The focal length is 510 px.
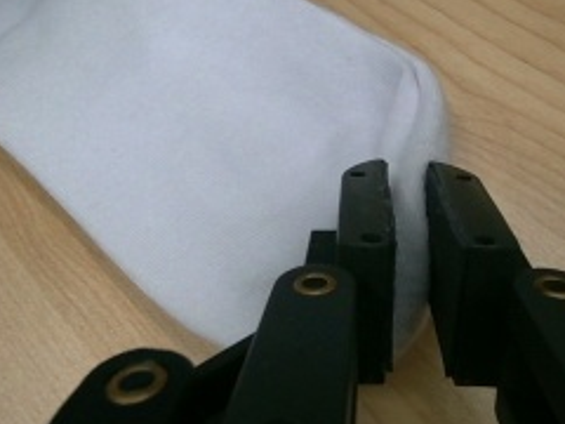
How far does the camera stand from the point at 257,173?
0.386 ft

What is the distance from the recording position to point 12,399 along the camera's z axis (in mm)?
117

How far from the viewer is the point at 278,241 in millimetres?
107

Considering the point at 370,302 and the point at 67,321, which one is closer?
the point at 370,302

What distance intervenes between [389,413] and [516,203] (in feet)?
0.19

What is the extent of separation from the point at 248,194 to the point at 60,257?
0.05 meters

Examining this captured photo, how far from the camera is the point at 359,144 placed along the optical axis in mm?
118

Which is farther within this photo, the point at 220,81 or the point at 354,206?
the point at 220,81

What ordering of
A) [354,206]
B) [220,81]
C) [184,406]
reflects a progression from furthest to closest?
[220,81], [354,206], [184,406]

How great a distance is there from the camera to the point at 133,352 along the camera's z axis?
6.4 centimetres

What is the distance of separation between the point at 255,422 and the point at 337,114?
8.7cm

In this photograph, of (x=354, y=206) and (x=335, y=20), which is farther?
(x=335, y=20)

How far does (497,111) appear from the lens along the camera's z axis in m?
0.13

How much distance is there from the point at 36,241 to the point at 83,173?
0.02 meters

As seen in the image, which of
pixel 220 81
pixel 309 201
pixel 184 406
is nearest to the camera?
pixel 184 406

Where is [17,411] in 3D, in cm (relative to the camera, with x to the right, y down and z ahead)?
(-5.3, 4.0, 11.6)

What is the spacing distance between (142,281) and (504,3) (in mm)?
127

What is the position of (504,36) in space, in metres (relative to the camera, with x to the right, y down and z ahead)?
(0.064, -0.051, 0.139)

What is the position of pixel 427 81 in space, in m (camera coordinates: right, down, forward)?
(0.036, -0.032, 0.121)

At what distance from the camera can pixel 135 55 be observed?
0.15m

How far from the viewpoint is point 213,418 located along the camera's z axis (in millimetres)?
64

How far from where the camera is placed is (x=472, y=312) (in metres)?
0.07

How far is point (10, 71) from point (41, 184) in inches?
1.55
